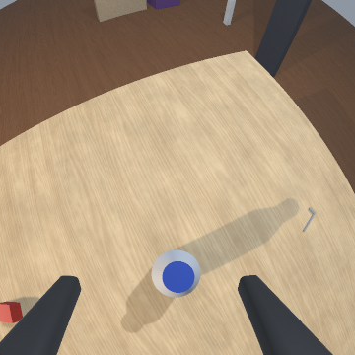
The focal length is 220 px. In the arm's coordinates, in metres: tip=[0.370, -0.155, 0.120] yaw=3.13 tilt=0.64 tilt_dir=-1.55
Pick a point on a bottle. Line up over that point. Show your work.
Bottle: at (176, 273)
Where the gripper would land, going straight down: (162, 269)
Gap right in the picture: about 0.013 m
Gap up in the picture: about -0.003 m
Picture right, in the arm's axes = (cos(yaw), sin(yaw)) = (cos(3.13), sin(3.13)) = (-1.000, 0.012)
Picture up, in the arm's axes = (-sin(yaw), cos(yaw)) = (-0.012, -1.000)
Move = gap right * picture right + gap up * picture up = 0.013 * (-1.000, 0.012) + (-0.003) * (-0.012, -1.000) = (-0.013, 0.003) m
Target = tip + move = (0.370, -0.155) + (-0.013, 0.003) = (0.357, -0.152) m
Distance to move = sqrt((-0.013)^2 + 0.003^2) = 0.013 m
Lined up to begin with (within 0.02 m)? 0.013 < 0.02, so yes
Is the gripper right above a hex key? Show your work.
Hex key: at (310, 219)
Where the gripper would land, going straight down: (162, 269)
Gap right in the picture: about 0.264 m
Gap up in the picture: about 0.057 m
Picture right, in the arm's axes = (cos(yaw), sin(yaw)) = (cos(3.13), sin(3.13)) = (-1.000, 0.012)
Picture up, in the arm's axes = (-sin(yaw), cos(yaw)) = (-0.012, -1.000)
Move = gap right * picture right + gap up * picture up = 0.264 * (-1.000, 0.012) + 0.057 * (-0.012, -1.000) = (-0.265, -0.054) m
Target = tip + move = (0.370, -0.155) + (-0.265, -0.054) = (0.105, -0.209) m
Distance to move = sqrt((-0.265)^2 + (-0.054)^2) = 0.270 m
Lined up (within 0.02 m)? 0.270 >= 0.02, so no
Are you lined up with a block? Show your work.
Block: at (9, 312)
Where the gripper would land, going straight down: (162, 269)
Gap right in the picture: about -0.248 m
Gap up in the picture: about -0.102 m
Picture right, in the arm's axes = (cos(yaw), sin(yaw)) = (cos(3.13), sin(3.13)) = (-1.000, 0.012)
Picture up, in the arm's axes = (-sin(yaw), cos(yaw)) = (-0.012, -1.000)
Move = gap right * picture right + gap up * picture up = -0.248 * (-1.000, 0.012) + (-0.102) * (-0.012, -1.000) = (0.249, 0.099) m
Target = tip + move = (0.370, -0.155) + (0.249, 0.099) = (0.619, -0.056) m
Distance to move = sqrt(0.249^2 + 0.099^2) = 0.268 m
Lined up (within 0.02 m)? 0.268 >= 0.02, so no
